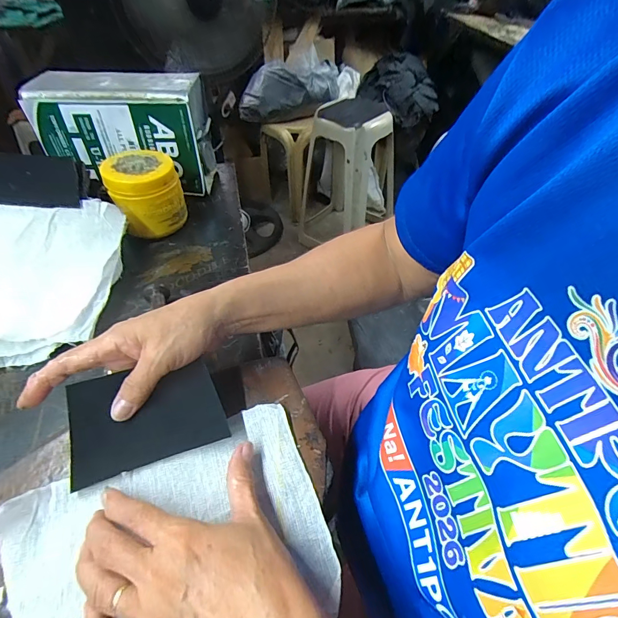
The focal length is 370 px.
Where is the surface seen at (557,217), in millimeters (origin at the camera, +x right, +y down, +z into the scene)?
(112, -41, 170)

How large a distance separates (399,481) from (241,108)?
1.546m

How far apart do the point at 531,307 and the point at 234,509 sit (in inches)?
8.77

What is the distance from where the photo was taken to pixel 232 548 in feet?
0.726

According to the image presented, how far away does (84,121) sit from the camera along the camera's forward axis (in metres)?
0.532

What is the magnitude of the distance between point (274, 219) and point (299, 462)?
1.590 meters

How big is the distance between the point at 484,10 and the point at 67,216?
162.2 centimetres

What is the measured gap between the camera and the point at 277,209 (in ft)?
5.982

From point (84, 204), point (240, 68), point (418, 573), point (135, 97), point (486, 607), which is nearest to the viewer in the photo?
point (486, 607)

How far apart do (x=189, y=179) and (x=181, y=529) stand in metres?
0.517

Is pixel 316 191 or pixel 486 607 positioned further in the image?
pixel 316 191

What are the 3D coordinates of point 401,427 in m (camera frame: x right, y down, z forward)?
(0.064, 0.082, 0.259)

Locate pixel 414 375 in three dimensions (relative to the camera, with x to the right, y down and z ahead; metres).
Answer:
(0.071, 0.044, 0.252)

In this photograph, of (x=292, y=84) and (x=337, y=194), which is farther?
(x=337, y=194)

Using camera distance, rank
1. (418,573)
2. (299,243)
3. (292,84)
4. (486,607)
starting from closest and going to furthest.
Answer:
1. (486,607)
2. (418,573)
3. (292,84)
4. (299,243)

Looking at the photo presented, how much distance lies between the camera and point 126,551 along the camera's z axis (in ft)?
0.733

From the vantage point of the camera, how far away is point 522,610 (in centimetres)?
16.6

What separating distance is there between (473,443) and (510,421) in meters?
0.025

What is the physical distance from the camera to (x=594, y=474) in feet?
0.507

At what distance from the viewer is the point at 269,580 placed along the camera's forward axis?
0.209 m

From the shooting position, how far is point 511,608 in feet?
0.559

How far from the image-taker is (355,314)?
1.275 feet
